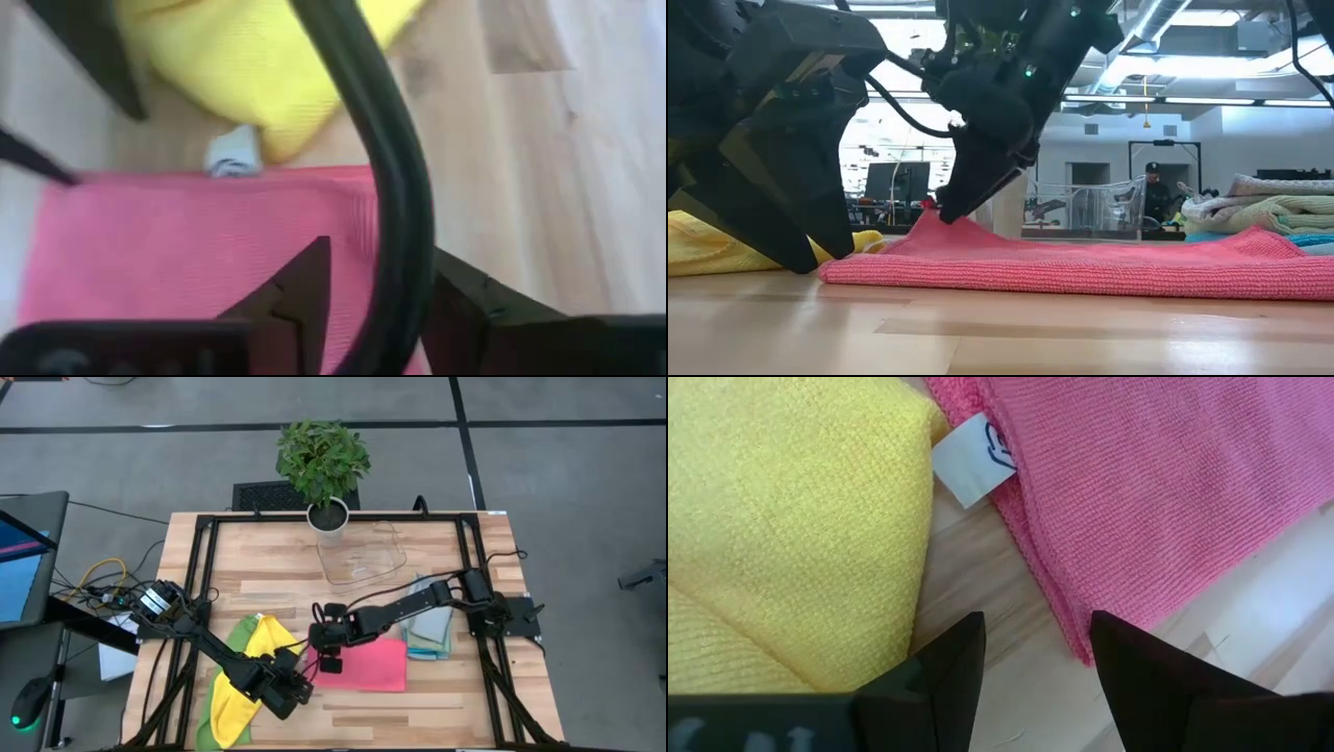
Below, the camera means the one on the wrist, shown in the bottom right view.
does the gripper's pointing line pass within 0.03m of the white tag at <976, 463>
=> No
